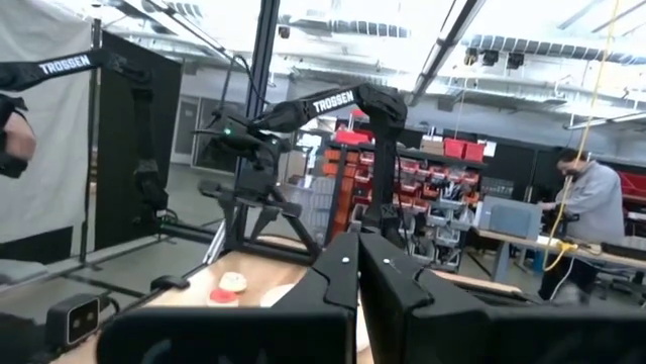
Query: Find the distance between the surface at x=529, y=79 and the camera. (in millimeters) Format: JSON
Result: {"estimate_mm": 3774}
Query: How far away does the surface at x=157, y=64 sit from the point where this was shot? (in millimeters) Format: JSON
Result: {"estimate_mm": 2615}
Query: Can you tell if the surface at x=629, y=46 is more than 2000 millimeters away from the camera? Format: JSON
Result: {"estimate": true}
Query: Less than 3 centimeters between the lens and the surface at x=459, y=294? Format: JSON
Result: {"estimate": false}
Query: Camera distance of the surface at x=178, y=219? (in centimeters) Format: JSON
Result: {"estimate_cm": 87.7}
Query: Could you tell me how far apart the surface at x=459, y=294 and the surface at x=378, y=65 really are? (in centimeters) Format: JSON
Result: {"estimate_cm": 437.6}
